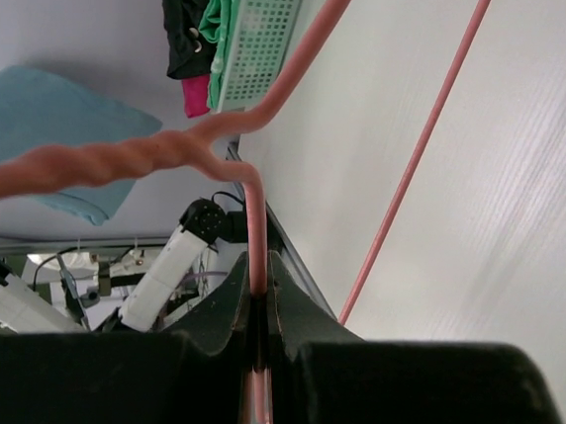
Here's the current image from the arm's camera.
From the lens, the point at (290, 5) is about 22.6 inches away.
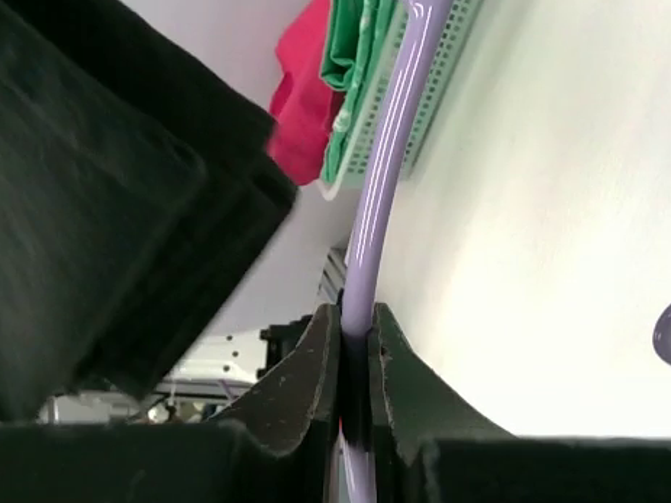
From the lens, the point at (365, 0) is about 21.2 inches away.
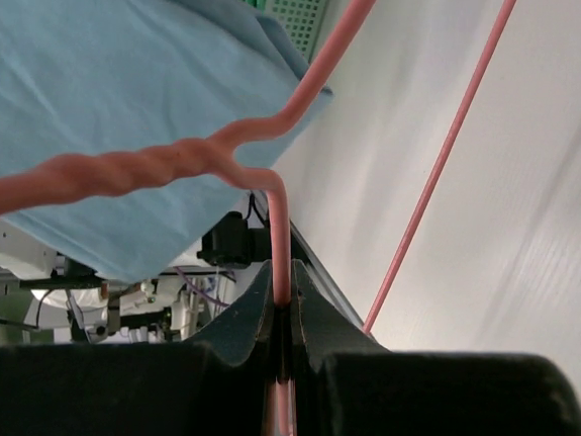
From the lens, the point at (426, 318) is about 15.1 inches away.
